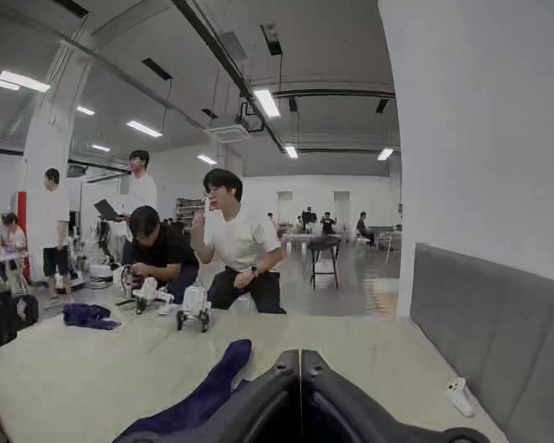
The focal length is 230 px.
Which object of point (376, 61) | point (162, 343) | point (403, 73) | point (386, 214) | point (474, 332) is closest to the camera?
point (474, 332)

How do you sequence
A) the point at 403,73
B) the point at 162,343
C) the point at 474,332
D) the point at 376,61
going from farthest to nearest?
the point at 376,61
the point at 403,73
the point at 162,343
the point at 474,332

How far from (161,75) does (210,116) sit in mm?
3072

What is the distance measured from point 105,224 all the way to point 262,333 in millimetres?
4147

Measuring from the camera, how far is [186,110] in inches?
304.75

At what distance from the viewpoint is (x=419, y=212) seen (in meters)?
1.119

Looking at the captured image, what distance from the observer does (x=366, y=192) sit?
8.261 m

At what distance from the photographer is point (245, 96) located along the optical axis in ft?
14.823

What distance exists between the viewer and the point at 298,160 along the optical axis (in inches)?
347.71

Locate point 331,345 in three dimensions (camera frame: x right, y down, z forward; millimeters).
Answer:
(204, 470, 778)

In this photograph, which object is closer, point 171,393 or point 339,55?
point 171,393

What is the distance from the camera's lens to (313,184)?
28.425ft

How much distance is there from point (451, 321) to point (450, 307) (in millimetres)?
51

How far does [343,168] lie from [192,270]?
309.35 inches

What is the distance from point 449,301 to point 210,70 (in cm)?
723.6

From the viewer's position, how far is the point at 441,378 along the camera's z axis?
46.8 cm

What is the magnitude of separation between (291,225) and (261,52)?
588.8 cm

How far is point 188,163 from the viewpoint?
9.446 meters

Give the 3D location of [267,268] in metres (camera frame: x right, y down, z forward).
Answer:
(-0.060, 0.293, 1.425)

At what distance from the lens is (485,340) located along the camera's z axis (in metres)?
0.375

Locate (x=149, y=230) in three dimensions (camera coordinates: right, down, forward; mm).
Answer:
(-873, 38, 1436)

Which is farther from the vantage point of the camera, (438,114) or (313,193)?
(313,193)

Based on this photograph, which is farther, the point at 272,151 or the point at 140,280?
the point at 272,151
